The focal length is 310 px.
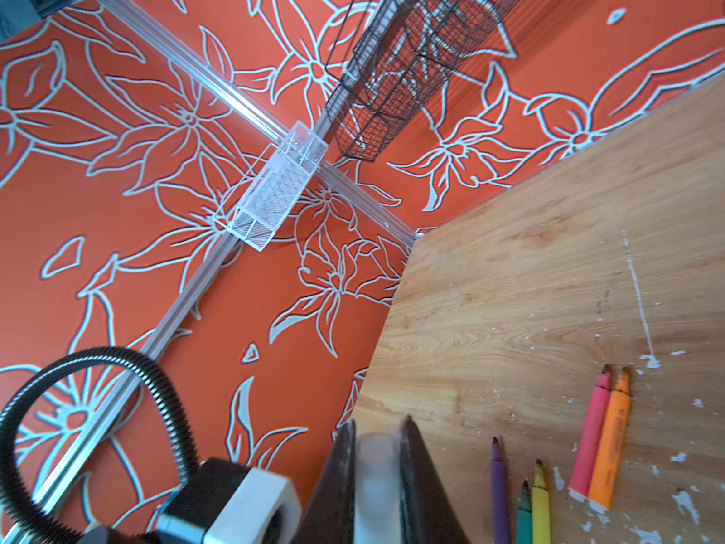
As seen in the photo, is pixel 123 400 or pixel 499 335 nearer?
pixel 499 335

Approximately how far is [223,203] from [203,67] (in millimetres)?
325

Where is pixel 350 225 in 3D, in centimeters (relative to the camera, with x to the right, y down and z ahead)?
(-3.1, -12.7, 88.1)

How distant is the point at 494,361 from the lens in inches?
17.22

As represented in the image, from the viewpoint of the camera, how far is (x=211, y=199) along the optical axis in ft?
2.36

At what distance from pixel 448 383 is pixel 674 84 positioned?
0.53m

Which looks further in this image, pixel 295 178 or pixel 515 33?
pixel 295 178

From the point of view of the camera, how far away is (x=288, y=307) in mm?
747

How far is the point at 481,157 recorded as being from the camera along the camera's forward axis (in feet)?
2.10

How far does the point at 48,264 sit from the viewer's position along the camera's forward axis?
56.8cm

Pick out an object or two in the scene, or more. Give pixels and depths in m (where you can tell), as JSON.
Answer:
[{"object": "stubby clear plastic pen cap", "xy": [377, 471]}, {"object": "purple marker pen", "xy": [498, 489], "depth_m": 0.333}]

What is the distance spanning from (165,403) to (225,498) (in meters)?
0.06

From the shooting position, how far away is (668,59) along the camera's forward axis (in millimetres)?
393

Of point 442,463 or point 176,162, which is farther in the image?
point 176,162

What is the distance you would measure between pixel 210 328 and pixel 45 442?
274 mm

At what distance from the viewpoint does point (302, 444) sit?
0.69 metres

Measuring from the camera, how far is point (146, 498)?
1.839ft

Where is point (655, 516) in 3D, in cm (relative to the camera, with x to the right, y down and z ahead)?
(23.1, 17.9, 23.1)
